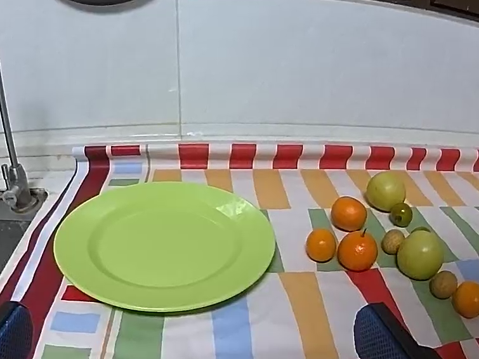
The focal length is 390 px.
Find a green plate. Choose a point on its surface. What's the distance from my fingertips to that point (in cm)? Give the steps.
Where the fingertips would meet: pixel (192, 295), depth ≈ 13.1 cm
Green plate: pixel (164, 245), depth ≈ 40.0 cm
Forward = object depth − fingertip depth = 40.0 − 13.1 = 26.9 cm
Right of the fingertips ≈ -3.0 cm
Down from the fingertips ≈ 1.8 cm
Total distance = √(forward² + right² + down²) = √(26.9² + (-3.0)² + 1.8²) = 27.1 cm
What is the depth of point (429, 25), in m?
0.464
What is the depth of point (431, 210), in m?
0.452
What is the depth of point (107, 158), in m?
0.557
